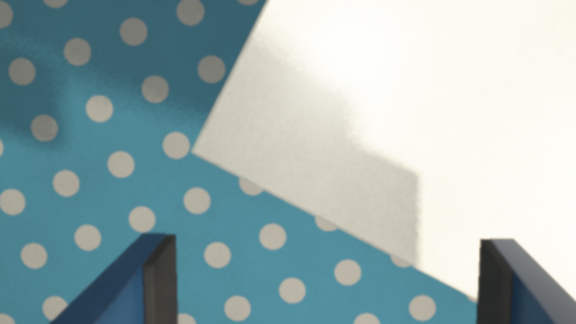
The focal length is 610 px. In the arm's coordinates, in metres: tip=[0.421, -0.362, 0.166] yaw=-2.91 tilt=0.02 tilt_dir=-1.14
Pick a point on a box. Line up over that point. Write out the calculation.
Box: pixel (465, 100)
Going straight down, the gripper lands at: (328, 190)
Error right in the image ≈ 0.031 m
Error up in the image ≈ 0.037 m
Image right, in the arm's axes = (cos(yaw), sin(yaw)) = (cos(-2.91), sin(-2.91)) = (-0.973, -0.230)
Image up, in the arm's axes = (-sin(yaw), cos(yaw)) = (0.230, -0.973)
Move = error right · image right + error up · image up = 0.031 · (-0.973, -0.230) + 0.037 · (0.230, -0.973) = (-0.022, -0.043) m
Target = tip + move = (0.421, -0.362) + (-0.022, -0.043) = (0.399, -0.405) m
Distance to move = √((-0.022)² + (-0.043)²) = 0.048 m
Lined up before the move (within 0.02 m)? 0.048 ≥ 0.02, so no
